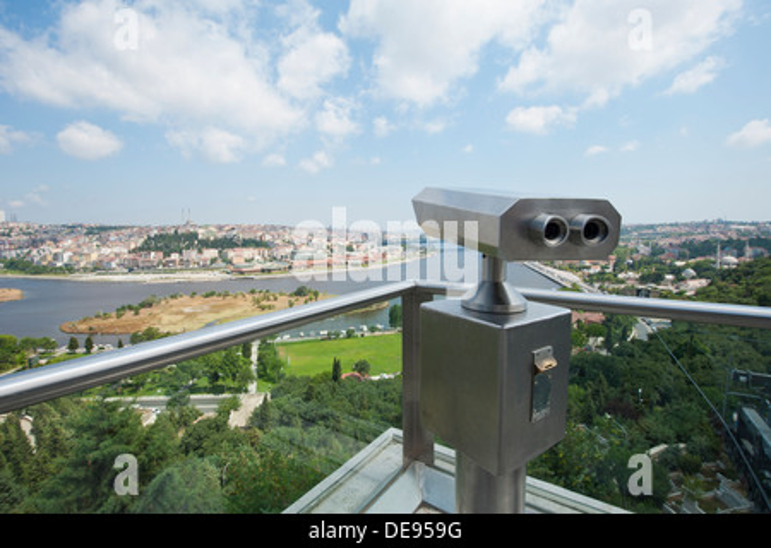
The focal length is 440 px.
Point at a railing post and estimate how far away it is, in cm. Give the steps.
Position in the image: (412, 381)
Opposite edges: (410, 291), (415, 459)
Size in pixels = sqrt((415 - 410)**2 + (459 - 291)**2) = 168 px
Actual size ~ 78.7 cm
Depth = focal length * actual size / size in pixels = 440 * 78.7 / 168 = 206.1 cm
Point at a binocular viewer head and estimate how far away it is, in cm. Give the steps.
Position in the image: (519, 225)
Opposite edges: (415, 213), (619, 235)
Size in pixels = sqrt((619 - 415)**2 + (235 - 213)**2) = 205 px
Actual size ~ 46.8 cm
Depth = focal length * actual size / size in pixels = 440 * 46.8 / 205 = 100.4 cm
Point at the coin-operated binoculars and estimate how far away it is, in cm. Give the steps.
Position in the image: (502, 336)
Opposite edges: (478, 511), (519, 199)
Size in pixels = sqrt((519 - 478)**2 + (511 - 199)**2) = 315 px
Actual size ~ 82.2 cm
Depth = focal length * actual size / size in pixels = 440 * 82.2 / 315 = 114.8 cm
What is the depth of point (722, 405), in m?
1.620
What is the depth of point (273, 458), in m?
1.679
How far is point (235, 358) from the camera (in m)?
1.454
